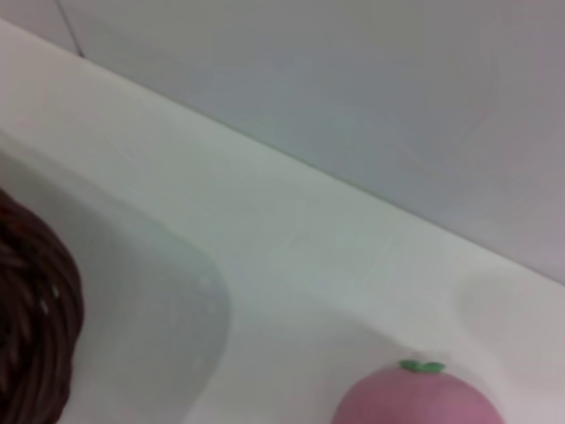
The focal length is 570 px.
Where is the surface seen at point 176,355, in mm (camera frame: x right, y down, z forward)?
(-54, 73, 290)

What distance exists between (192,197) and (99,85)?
106 millimetres

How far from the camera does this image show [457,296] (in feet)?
0.972

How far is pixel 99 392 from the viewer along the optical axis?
0.283m

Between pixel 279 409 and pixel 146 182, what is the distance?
0.151 metres

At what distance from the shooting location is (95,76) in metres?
0.373

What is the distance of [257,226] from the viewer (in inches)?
12.61

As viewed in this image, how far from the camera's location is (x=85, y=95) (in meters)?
0.366

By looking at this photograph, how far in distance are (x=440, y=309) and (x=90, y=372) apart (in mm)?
181

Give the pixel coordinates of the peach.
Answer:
[417,405]

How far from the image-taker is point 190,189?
0.333 metres

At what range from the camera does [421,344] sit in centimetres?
28.6

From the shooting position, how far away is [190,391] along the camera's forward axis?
28.2cm

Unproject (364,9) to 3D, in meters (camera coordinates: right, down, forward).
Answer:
(0.029, -0.072, 0.202)

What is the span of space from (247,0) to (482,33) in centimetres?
9.7
